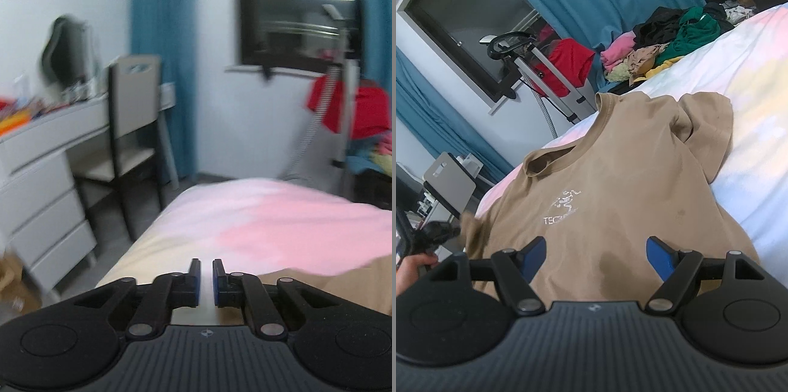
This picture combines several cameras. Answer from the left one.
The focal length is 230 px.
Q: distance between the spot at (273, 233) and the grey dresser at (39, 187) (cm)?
About 81.5 cm.
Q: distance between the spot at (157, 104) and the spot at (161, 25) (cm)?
About 67.9 cm.
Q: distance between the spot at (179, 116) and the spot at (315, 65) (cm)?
About 97.3 cm.
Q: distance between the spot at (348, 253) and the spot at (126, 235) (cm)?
About 122.4 cm.
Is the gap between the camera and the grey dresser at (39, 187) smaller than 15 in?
No.
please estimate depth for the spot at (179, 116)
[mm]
About 1510 mm.
